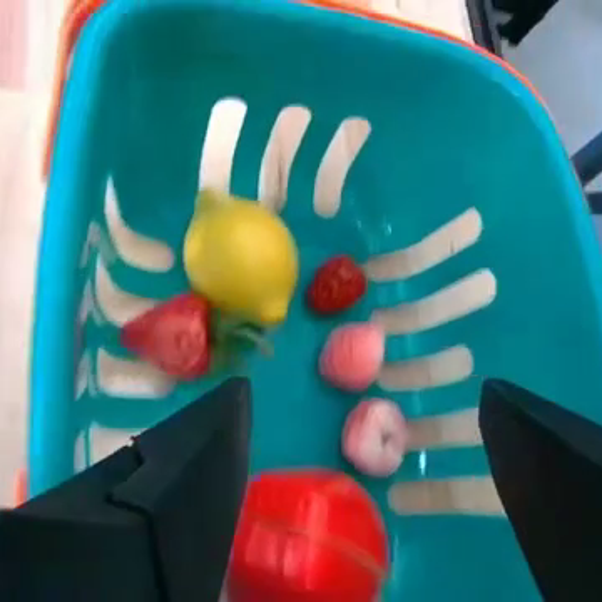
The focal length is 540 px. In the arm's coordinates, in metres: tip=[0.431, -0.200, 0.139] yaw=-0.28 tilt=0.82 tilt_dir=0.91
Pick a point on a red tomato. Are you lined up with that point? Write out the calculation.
Red tomato: at (305, 527)
Going straight down, the gripper lands at: (227, 468)
Offset right in the image ≈ 0.013 m
Offset up in the image ≈ -0.023 m
Image right, in the arm's axes = (cos(yaw), sin(yaw)) = (cos(-0.28), sin(-0.28)) = (0.961, -0.276)
Image up, in the arm's axes = (-sin(yaw), cos(yaw)) = (0.276, 0.961)
Move = offset right × image right + offset up × image up = 0.013 × (0.961, -0.276) + (-0.023) × (0.276, 0.961) = (0.006, -0.026) m
Goal = tip + move = (0.431, -0.200) + (0.006, -0.026) = (0.437, -0.226) m
Length of the move = √(0.006² + (-0.026)²) = 0.027 m
Lined up (within 0.02 m)? 0.027 ≥ 0.02, so no
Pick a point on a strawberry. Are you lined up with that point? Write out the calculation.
Strawberry: at (173, 333)
Going straight down, the gripper lands at: (227, 468)
Offset right in the image ≈ -0.031 m
Offset up in the image ≈ 0.043 m
Image right, in the arm's axes = (cos(yaw), sin(yaw)) = (cos(-0.28), sin(-0.28)) = (0.961, -0.276)
Image up, in the arm's axes = (-sin(yaw), cos(yaw)) = (0.276, 0.961)
Move = offset right × image right + offset up × image up = -0.031 × (0.961, -0.276) + 0.043 × (0.276, 0.961) = (-0.018, 0.050) m
Goal = tip + move = (0.431, -0.200) + (-0.018, 0.050) = (0.413, -0.150) m
Length of the move = √((-0.018)² + 0.050²) = 0.053 m
Lined up (within 0.02 m)? 0.053 ≥ 0.02, so no
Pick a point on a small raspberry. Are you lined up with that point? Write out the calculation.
Small raspberry: at (338, 285)
Going straight down, the gripper lands at: (227, 468)
Offset right in the image ≈ 0.038 m
Offset up in the image ≈ 0.077 m
Image right, in the arm's axes = (cos(yaw), sin(yaw)) = (cos(-0.28), sin(-0.28)) = (0.961, -0.276)
Image up, in the arm's axes = (-sin(yaw), cos(yaw)) = (0.276, 0.961)
Move = offset right × image right + offset up × image up = 0.038 × (0.961, -0.276) + 0.077 × (0.276, 0.961) = (0.058, 0.064) m
Goal = tip + move = (0.431, -0.200) + (0.058, 0.064) = (0.489, -0.136) m
Length of the move = √(0.058² + 0.064²) = 0.086 m
Lined up (within 0.02 m)? 0.086 ≥ 0.02, so no
